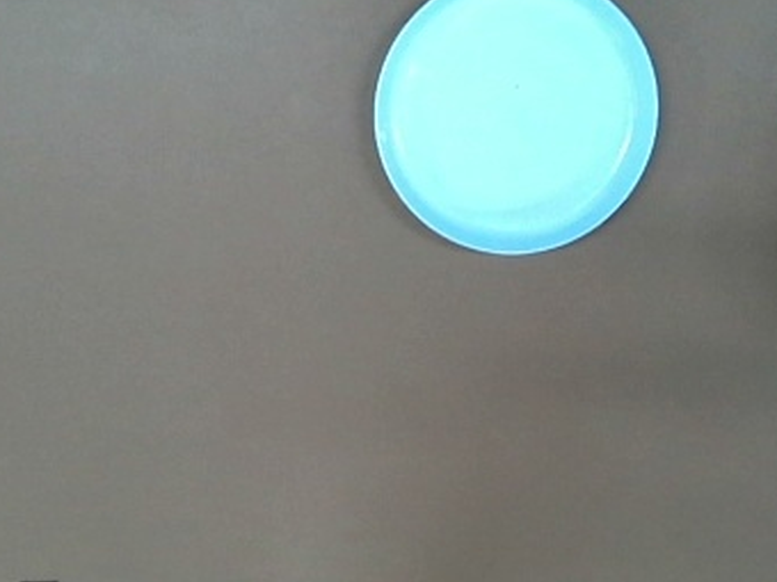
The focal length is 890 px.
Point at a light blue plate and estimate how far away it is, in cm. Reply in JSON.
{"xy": [517, 85], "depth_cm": 59.1}
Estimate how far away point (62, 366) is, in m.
0.660
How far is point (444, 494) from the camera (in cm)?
66.4
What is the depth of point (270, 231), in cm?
62.7
